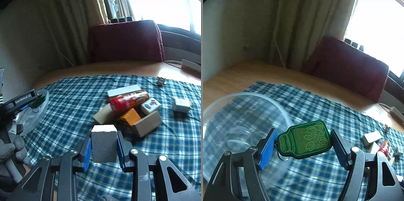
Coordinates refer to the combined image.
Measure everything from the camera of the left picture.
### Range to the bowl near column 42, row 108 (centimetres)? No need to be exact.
Depth: 24 cm.

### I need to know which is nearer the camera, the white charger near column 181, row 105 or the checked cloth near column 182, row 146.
That would be the checked cloth.

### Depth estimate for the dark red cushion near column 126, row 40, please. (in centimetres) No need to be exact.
Roughly 41 cm.

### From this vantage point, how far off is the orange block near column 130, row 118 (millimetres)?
I'd estimate 175 mm.

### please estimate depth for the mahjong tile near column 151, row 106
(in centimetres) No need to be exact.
About 19 cm.

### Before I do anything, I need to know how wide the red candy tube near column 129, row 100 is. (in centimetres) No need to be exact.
Around 3 cm, I'd say.

